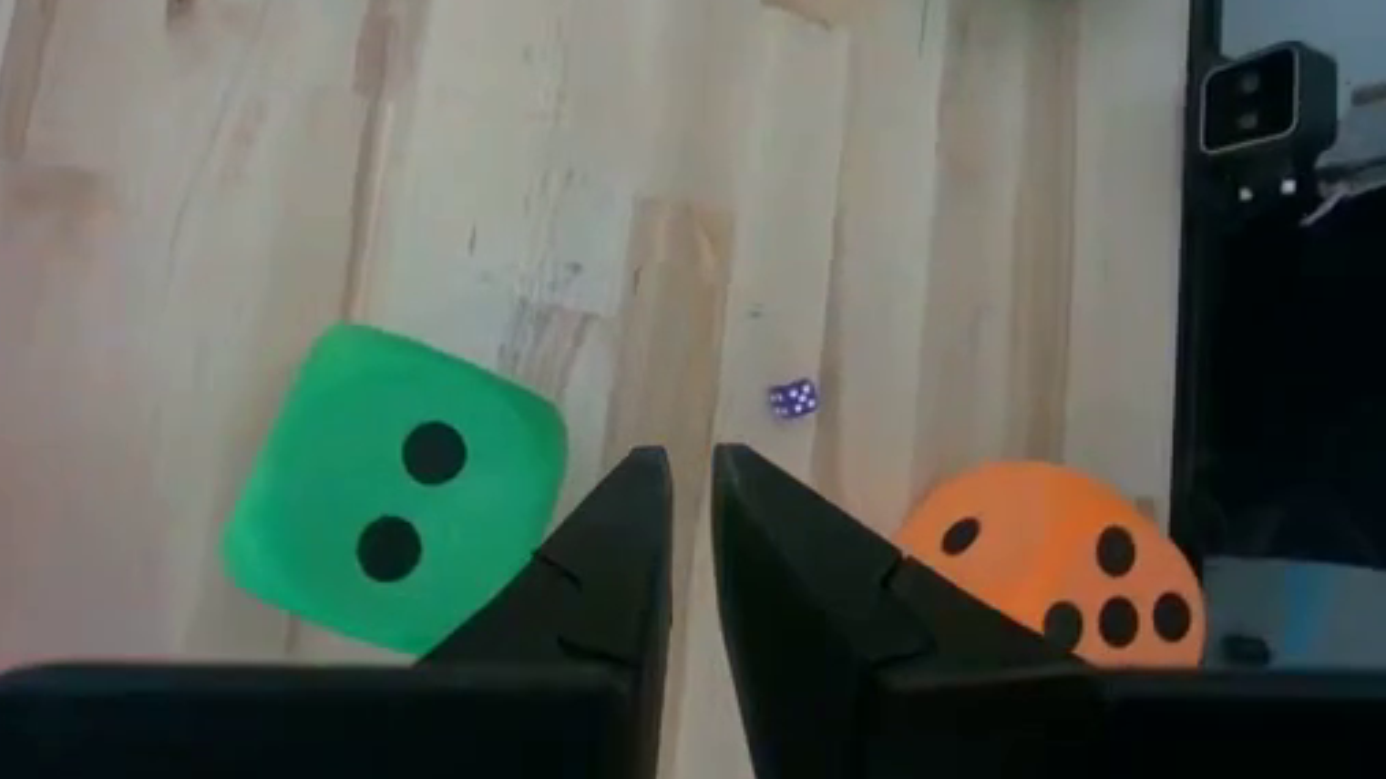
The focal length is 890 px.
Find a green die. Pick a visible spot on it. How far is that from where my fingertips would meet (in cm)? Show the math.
Where the fingertips would meet: at (696, 477), depth ≈ 11.0 cm
Green die: at (397, 501), depth ≈ 23.2 cm
Ahead = object depth − fingertip depth = 23.2 − 11.0 = 12.2 cm
Right of the fingertips ≈ -6.7 cm
Down from the fingertips ≈ 2.8 cm
Straight-line distance = √(ahead² + right² + down²) = √(12.2² + (-6.7)² + 2.8²) = 14.2 cm
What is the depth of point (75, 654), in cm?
27.6
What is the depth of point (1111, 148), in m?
0.417
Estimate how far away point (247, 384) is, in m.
0.299
